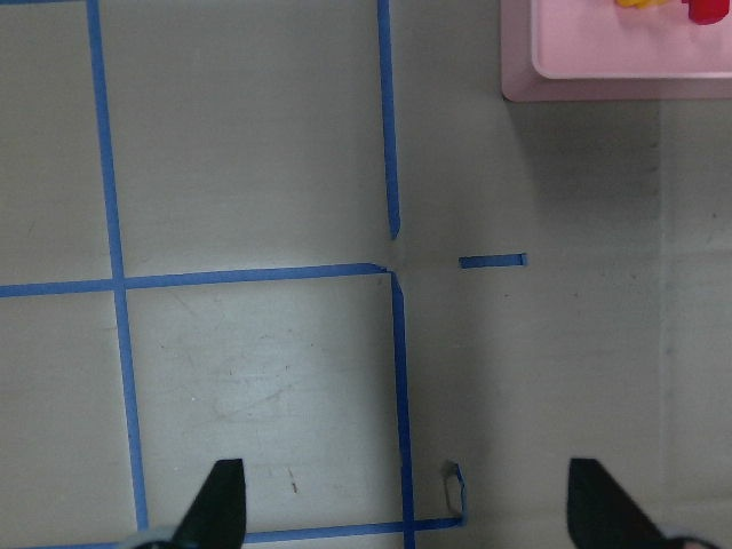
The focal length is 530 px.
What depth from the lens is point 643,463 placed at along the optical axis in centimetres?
49.3

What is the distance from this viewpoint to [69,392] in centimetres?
46.6

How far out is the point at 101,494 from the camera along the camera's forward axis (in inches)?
18.75

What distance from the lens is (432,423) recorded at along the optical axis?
1.581 feet

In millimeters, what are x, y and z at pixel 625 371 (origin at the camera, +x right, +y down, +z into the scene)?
(234, 86, 484)

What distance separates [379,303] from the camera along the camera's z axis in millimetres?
470

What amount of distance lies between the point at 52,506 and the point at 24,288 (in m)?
0.198

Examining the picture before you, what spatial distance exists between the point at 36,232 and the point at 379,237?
0.294m

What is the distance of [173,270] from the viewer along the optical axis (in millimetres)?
461

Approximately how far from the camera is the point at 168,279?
0.461m

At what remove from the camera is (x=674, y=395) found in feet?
1.600

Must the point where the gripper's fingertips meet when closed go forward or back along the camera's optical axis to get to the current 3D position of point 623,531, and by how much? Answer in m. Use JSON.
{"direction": "back", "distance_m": 0.047}

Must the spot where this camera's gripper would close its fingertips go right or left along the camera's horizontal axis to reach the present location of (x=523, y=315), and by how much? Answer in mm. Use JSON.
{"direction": "right", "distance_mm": 126}

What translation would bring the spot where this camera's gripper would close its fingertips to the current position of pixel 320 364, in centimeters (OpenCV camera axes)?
(-5.5, 2.1, 31.3)

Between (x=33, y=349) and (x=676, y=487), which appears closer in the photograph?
(x=33, y=349)

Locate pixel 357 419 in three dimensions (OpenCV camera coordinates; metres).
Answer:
(-0.010, 0.129, 0.479)

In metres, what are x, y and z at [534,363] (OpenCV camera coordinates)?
(0.150, 0.078, 0.480)

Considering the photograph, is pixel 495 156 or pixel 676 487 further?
pixel 676 487

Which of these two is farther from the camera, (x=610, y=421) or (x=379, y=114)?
(x=610, y=421)

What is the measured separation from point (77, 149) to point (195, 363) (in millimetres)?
208

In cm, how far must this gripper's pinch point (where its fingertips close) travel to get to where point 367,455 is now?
34.0

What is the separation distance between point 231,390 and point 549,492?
0.307 meters

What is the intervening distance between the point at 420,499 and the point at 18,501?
362 mm

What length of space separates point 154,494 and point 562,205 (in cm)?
44.7

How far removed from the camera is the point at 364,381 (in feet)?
1.562
